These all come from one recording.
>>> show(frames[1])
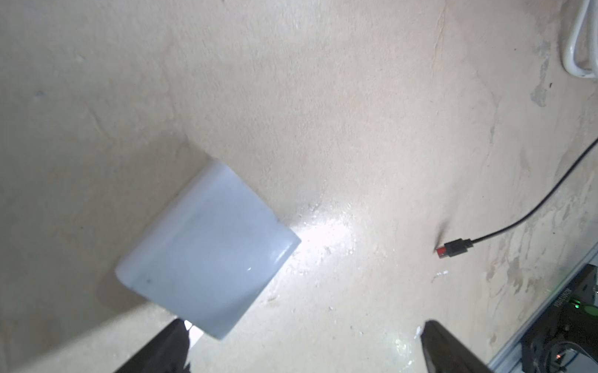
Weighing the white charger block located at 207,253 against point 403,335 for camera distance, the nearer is the white charger block located at 207,253.
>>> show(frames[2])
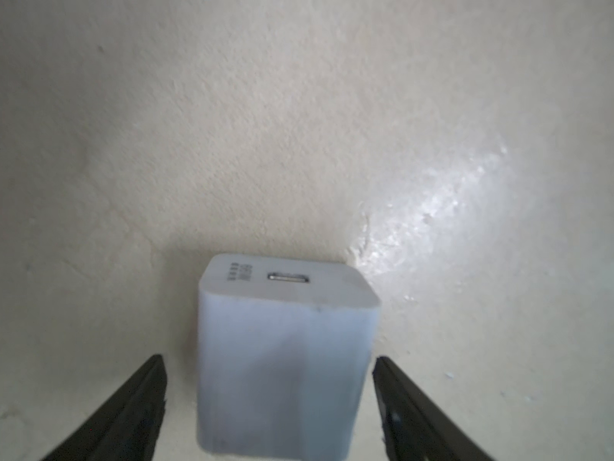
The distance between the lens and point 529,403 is 12.6cm.
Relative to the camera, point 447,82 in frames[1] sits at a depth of 17.2cm.
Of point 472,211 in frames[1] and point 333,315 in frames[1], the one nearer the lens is point 333,315 in frames[1].
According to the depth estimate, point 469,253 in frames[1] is 21.3cm from the camera.
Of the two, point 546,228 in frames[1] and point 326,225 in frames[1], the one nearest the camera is point 326,225 in frames[1].
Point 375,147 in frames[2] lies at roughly 8.8cm from the camera.
